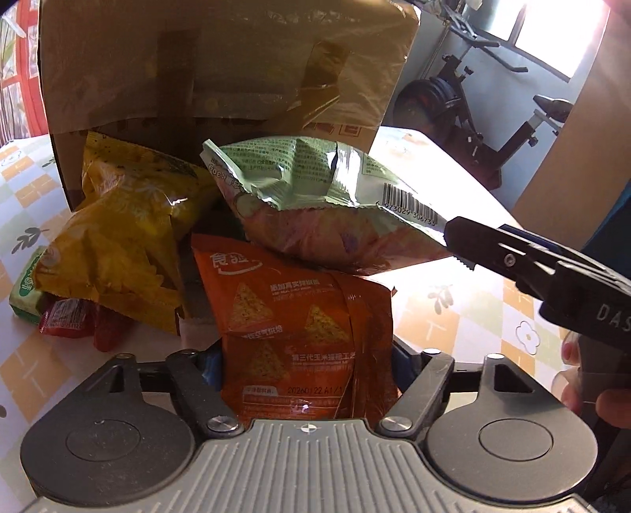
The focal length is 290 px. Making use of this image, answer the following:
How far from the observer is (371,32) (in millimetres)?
169

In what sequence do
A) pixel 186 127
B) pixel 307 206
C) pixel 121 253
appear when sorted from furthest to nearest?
pixel 186 127 > pixel 121 253 > pixel 307 206

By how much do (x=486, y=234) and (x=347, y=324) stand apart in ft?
0.25

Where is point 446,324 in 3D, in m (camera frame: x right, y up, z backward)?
(0.116, -0.047, -0.228)

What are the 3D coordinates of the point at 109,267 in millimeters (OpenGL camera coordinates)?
(-119, 1, -147)

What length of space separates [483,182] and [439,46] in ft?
3.30

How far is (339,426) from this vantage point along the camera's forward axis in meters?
0.06

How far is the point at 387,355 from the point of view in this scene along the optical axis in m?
0.12

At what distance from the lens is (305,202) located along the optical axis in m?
0.12

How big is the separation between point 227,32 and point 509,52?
1819mm

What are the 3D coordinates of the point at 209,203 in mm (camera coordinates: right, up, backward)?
(-69, 46, -194)

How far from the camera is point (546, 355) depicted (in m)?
0.23

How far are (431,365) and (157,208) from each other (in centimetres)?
15.6

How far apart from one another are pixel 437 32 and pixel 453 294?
1949 mm

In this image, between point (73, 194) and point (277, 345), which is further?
point (73, 194)

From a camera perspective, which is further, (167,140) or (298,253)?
(167,140)

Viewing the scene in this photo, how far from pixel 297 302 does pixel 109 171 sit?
5.73 inches

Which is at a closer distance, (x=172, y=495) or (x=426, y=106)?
(x=172, y=495)

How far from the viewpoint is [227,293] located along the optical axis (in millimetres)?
120

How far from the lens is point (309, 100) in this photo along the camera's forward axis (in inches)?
8.11

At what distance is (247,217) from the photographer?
0.409 feet

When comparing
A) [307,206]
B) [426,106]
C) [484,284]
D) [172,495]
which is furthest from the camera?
[426,106]

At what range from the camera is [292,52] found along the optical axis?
172 millimetres
